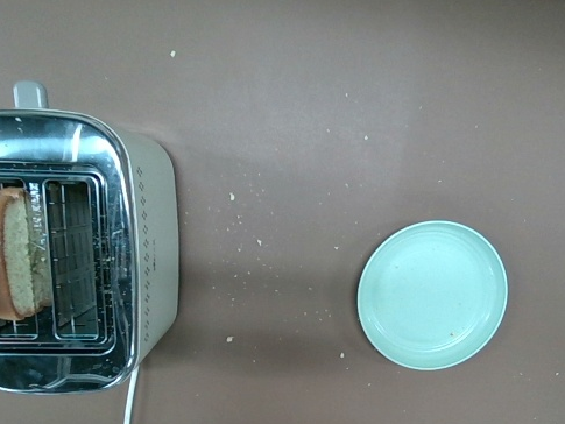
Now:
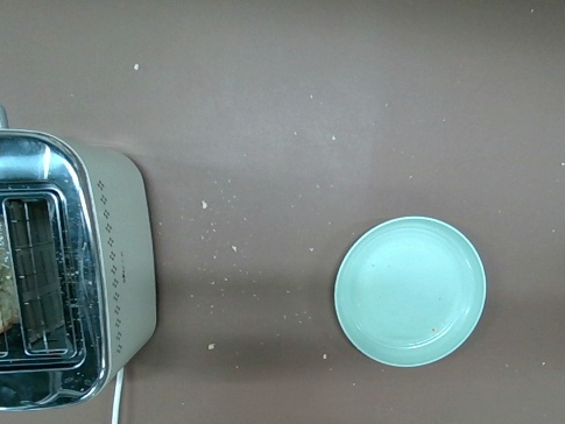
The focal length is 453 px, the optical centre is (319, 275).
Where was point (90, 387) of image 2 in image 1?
[117, 374]
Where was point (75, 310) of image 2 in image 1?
[108, 296]
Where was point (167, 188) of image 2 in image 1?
[195, 177]
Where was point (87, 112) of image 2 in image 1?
[120, 96]
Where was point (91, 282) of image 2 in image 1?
[126, 269]
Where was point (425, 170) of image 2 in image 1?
[454, 175]
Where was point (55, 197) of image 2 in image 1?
[96, 181]
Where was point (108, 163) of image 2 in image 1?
[145, 150]
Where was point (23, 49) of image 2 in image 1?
[60, 29]
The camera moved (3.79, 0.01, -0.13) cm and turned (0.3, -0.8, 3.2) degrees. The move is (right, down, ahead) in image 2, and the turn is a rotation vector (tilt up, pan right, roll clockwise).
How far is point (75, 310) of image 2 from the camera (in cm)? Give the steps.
In image 1: (108, 296)
Lens distortion: small
Without the rotation = (108, 296) rotated by (-0.3, 0.8, -3.2) degrees = (117, 310)
Parallax in x = 117 − 75 = 42 px
Pixels from centre = 117 − 319 = -202 px
Depth = (focal length × move right − pixels from centre × move ahead) / parallax = (453 × 3.79 − (-202) × (-0.13)) / 42 = (1716.87 − 26.26) / 42 = 1690.61 / 42 = 40.3 cm
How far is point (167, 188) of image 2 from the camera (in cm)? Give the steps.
In image 1: (195, 177)
Lens distortion: small
Without the rotation = (195, 177) rotated by (-0.3, 0.8, -3.2) degrees = (197, 187)
Parallax in x = 197 − 167 = 30 px
Pixels from centre = 197 − 319 = -122 px
Depth = (focal length × move right − pixels from centre × move ahead) / parallax = (453 × 3.79 − (-122) × (-0.13)) / 30 = (1716.87 − 15.86) / 30 = 1701.01 / 30 = 56.7 cm
